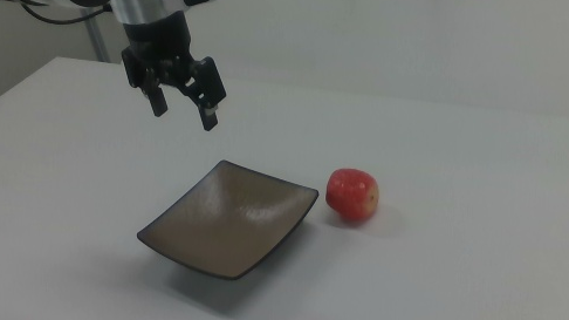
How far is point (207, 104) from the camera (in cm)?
89.3
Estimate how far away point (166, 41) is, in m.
0.855
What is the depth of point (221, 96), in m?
0.898
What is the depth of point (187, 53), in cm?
88.3
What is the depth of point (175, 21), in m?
0.853
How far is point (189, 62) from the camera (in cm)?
88.2
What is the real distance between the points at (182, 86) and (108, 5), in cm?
13.2
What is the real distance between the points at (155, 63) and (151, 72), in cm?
1.1
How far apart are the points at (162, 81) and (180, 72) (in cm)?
4.7
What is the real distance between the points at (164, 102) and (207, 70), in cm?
13.7
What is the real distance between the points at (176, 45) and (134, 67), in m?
0.107
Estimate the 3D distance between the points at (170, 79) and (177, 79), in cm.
0.9
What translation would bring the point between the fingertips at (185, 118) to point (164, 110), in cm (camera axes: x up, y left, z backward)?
1.2, 3.3, -2.5
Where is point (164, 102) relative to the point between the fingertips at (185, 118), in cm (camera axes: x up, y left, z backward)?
2.3, 3.2, -2.2
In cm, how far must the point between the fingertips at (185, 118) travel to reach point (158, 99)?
4.8
